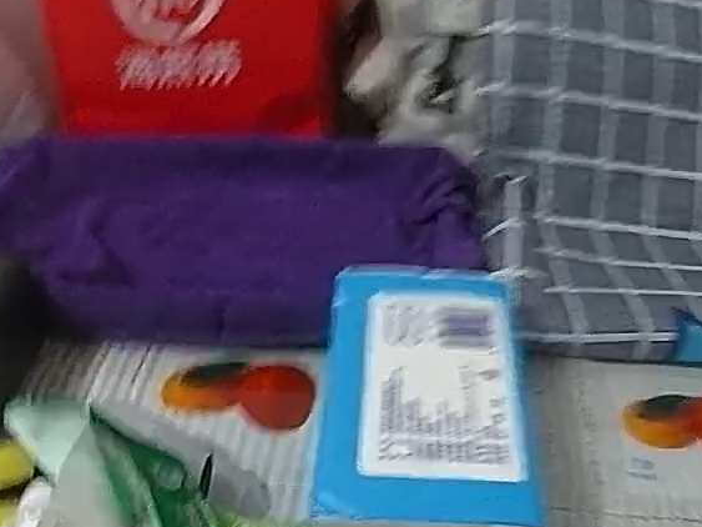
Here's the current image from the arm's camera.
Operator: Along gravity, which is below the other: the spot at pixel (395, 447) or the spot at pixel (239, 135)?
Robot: the spot at pixel (239, 135)
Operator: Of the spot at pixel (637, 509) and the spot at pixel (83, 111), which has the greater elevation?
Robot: the spot at pixel (83, 111)
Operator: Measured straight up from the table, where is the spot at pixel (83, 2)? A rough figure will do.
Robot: 15 centimetres
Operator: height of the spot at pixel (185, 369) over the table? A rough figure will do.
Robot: 0 centimetres
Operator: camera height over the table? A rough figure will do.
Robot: 28 centimetres
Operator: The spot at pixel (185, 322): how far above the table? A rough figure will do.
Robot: 2 centimetres
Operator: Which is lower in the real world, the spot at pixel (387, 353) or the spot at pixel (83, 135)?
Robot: the spot at pixel (83, 135)
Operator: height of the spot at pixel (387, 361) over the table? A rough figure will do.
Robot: 6 centimetres
